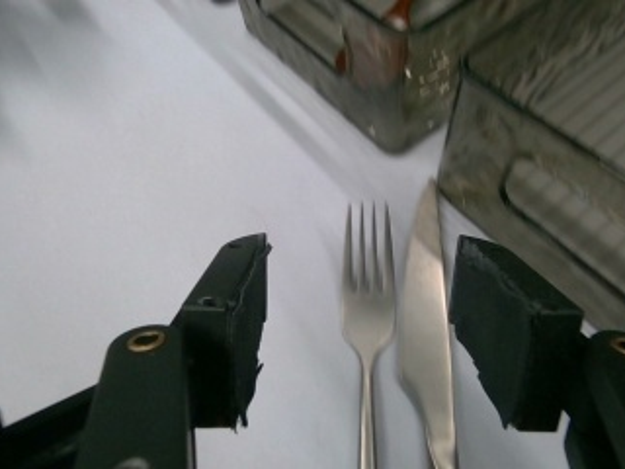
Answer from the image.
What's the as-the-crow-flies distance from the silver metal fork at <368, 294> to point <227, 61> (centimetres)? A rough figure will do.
18
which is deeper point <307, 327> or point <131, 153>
point <131, 153>
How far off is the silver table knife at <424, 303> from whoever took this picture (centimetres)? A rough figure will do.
19
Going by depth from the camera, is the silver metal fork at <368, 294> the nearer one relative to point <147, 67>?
yes
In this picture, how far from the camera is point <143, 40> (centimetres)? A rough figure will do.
30
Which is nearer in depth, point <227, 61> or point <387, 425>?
point <387, 425>
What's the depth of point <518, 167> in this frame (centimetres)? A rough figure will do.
15
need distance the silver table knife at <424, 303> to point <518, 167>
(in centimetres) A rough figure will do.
7
